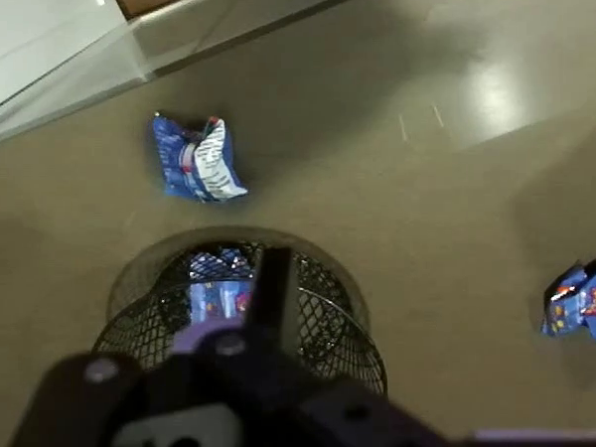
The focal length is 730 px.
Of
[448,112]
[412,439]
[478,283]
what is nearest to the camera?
[412,439]

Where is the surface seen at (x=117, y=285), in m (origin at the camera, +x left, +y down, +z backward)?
(0.137, 0.047, -0.575)

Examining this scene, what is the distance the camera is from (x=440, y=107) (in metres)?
0.494

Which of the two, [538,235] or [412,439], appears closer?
[412,439]

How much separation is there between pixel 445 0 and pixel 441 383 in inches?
12.10

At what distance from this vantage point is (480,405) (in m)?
0.601

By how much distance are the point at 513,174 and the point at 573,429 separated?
244mm

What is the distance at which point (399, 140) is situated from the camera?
0.506m

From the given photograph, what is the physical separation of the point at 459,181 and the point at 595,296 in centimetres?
13.6

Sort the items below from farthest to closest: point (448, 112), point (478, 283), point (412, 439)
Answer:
point (478, 283)
point (448, 112)
point (412, 439)

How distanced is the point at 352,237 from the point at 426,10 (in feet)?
0.569

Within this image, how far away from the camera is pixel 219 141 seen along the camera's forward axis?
1.595 feet

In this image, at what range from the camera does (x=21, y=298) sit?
586mm

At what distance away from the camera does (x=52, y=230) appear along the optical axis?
55.8 centimetres

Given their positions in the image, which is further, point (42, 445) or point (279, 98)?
point (279, 98)

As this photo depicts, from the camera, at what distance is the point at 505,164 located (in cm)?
50.7

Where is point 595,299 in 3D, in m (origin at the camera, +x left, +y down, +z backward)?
(-0.223, 0.057, -0.531)

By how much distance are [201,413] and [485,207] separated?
1.435 feet

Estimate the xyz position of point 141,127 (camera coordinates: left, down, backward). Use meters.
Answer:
(0.108, -0.067, -0.515)

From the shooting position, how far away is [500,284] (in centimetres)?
55.0

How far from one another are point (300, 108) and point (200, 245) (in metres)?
0.132

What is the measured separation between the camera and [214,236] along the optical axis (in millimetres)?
551

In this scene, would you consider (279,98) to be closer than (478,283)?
Yes
